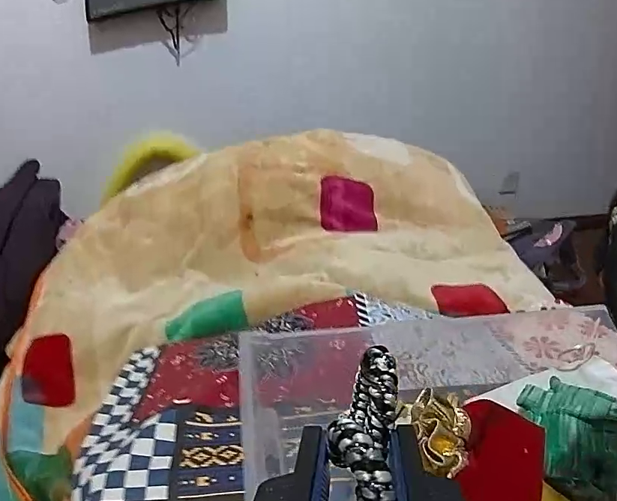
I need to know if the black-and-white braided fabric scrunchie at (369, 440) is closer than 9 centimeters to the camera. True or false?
false
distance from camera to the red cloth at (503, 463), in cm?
18.4 centimeters
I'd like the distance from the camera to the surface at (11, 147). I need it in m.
1.236 meters
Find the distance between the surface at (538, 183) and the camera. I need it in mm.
1724 millimeters
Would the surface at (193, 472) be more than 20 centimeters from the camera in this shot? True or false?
true
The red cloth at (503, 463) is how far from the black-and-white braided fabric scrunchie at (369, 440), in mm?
106 millimeters
